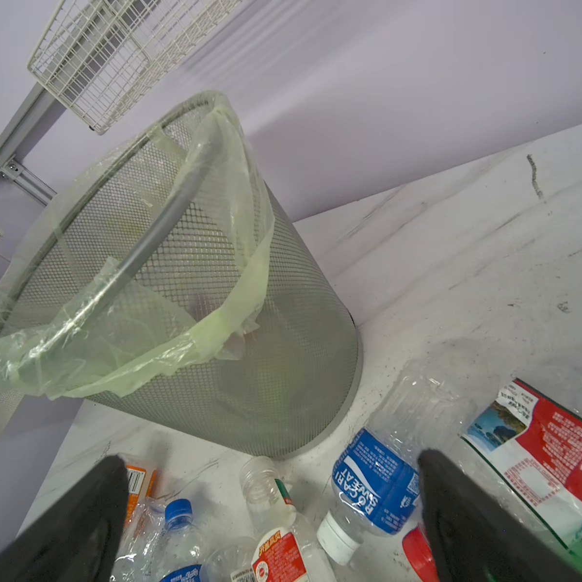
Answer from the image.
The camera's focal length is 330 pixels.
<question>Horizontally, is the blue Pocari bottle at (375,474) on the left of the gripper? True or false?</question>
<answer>False.</answer>
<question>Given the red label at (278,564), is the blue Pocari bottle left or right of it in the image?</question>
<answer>Right.</answer>
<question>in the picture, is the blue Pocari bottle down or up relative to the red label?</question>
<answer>Up.</answer>
